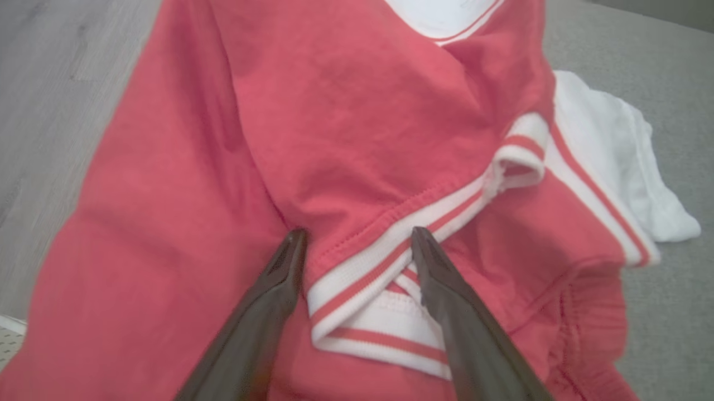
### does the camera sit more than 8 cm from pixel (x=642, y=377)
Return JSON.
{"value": true}

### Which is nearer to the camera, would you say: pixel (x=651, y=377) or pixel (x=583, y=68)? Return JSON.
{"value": "pixel (x=651, y=377)"}

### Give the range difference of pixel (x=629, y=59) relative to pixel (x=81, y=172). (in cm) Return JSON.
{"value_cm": 2.6}

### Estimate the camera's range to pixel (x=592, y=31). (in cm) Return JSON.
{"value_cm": 17.8}

